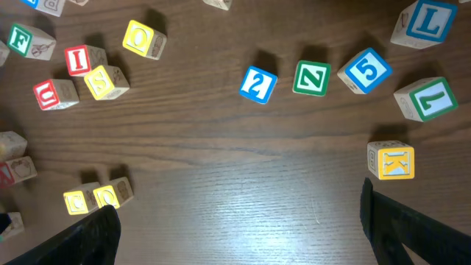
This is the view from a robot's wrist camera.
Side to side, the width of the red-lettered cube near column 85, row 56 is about 2.9 cm.
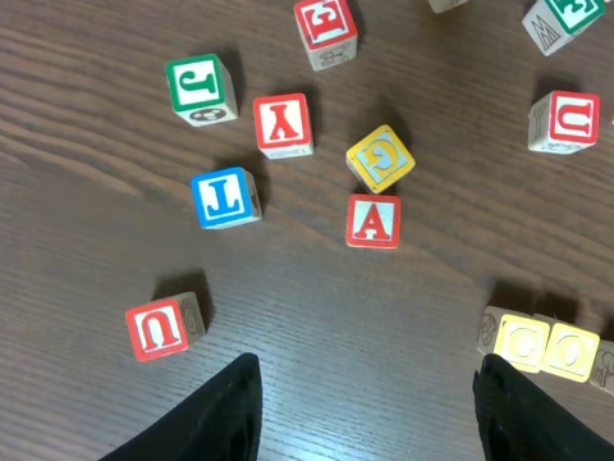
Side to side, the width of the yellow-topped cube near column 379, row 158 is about 3.3 cm.
